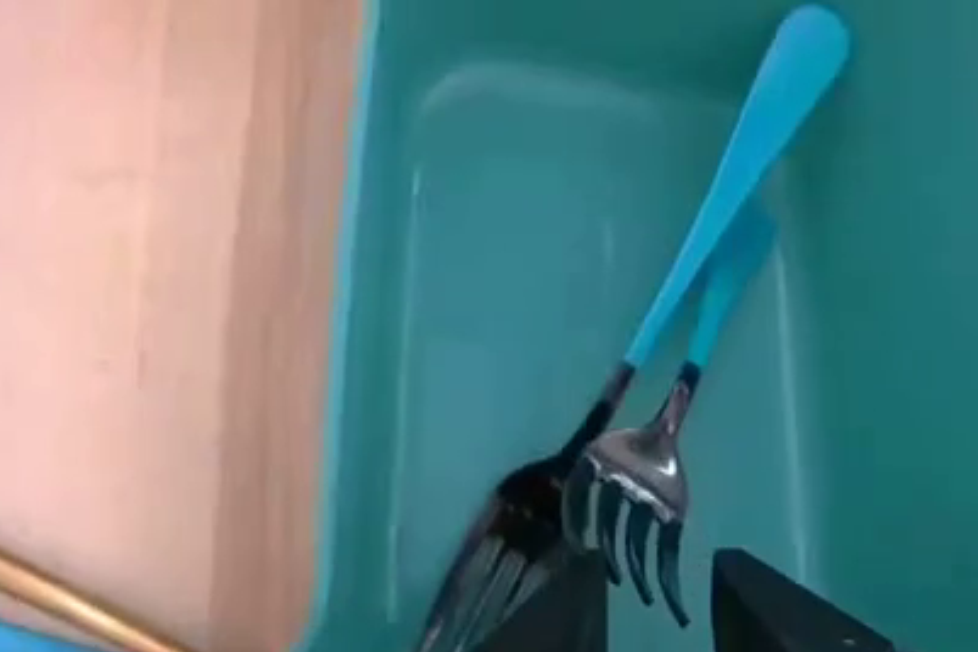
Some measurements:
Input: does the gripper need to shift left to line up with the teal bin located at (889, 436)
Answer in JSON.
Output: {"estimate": false}
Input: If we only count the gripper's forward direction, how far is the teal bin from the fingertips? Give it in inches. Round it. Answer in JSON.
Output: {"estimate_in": 4}
